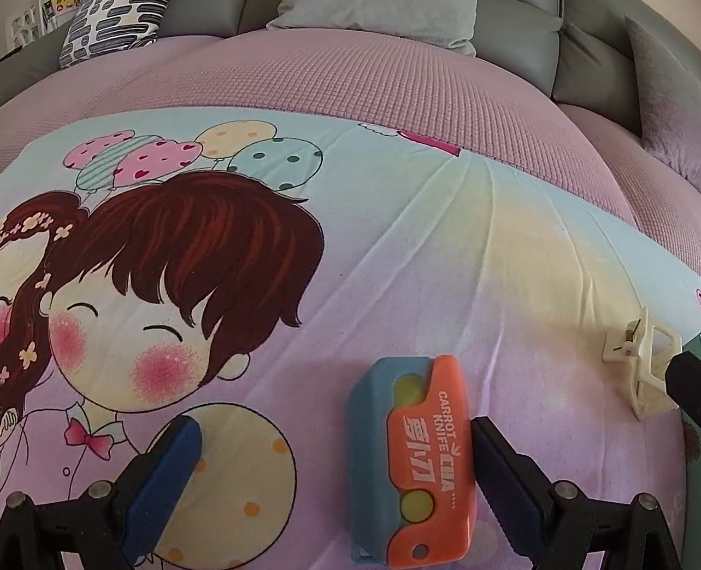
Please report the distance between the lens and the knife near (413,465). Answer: 8.8 centimetres
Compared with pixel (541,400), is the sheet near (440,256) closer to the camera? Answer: nope
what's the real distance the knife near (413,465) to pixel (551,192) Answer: 24.2 centimetres
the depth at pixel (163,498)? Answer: 6.9 centimetres
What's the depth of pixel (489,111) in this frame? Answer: 32.5 centimetres
